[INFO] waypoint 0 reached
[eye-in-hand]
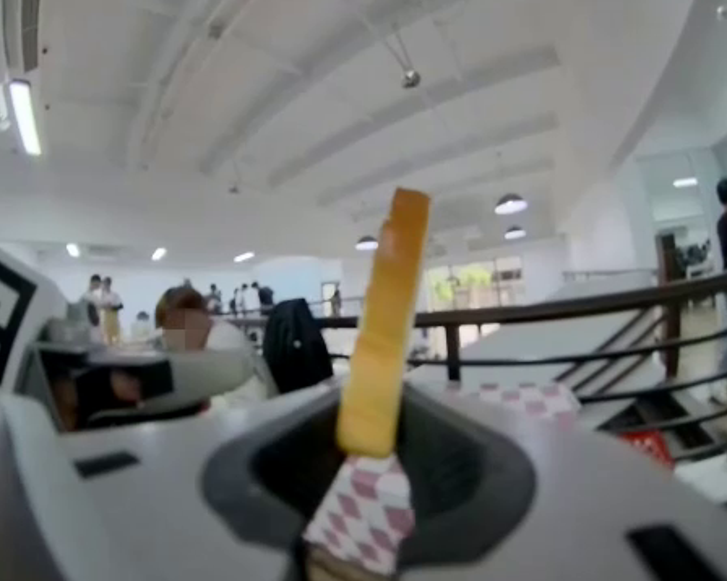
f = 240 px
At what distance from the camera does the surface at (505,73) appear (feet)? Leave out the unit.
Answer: 7
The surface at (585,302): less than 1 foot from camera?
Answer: nope
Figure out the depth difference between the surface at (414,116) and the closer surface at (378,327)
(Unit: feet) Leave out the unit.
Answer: 9
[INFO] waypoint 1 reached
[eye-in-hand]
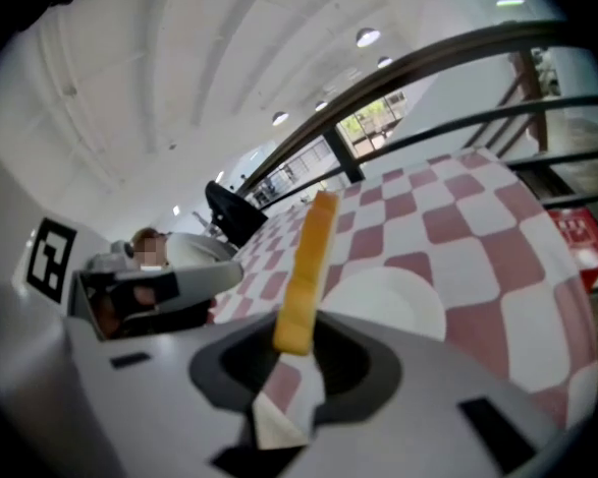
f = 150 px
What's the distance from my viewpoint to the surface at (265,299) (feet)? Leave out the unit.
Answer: 1
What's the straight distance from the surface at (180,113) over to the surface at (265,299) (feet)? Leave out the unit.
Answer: 14
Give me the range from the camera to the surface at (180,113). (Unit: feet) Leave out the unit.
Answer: 8
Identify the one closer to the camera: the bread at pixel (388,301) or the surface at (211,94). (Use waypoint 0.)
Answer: bread at pixel (388,301)
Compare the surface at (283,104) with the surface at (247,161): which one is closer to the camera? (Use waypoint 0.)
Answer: surface at (283,104)
